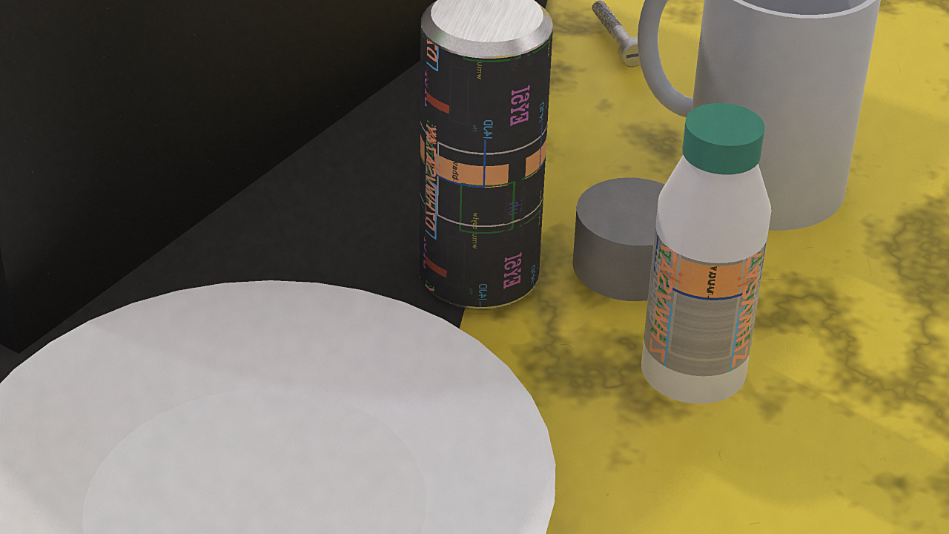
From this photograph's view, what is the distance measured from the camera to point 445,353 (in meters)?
0.718

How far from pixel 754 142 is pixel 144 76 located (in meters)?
0.260

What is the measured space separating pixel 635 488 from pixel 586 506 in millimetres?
22

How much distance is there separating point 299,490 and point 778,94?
0.279 m

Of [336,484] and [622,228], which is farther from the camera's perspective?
[622,228]

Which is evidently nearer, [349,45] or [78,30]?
[78,30]

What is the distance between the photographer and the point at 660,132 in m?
0.890

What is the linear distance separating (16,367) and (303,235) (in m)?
0.161

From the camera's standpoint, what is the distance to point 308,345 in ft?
2.399

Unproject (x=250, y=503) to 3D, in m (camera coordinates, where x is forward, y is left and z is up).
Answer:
(0.668, 0.085, -0.089)

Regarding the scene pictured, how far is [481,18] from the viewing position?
0.704 metres

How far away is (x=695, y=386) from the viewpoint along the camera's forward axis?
722 mm

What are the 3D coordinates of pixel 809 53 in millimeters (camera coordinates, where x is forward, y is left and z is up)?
(767, -145, 93)

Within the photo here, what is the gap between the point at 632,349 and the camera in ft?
2.474

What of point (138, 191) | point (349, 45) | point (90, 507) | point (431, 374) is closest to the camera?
point (90, 507)

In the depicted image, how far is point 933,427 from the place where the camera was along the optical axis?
2.359ft

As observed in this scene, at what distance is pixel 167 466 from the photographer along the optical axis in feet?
2.241

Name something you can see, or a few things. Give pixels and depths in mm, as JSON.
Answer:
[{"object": "bottle", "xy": [707, 259], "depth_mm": 683}, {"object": "bolt", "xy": [618, 35], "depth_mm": 945}]
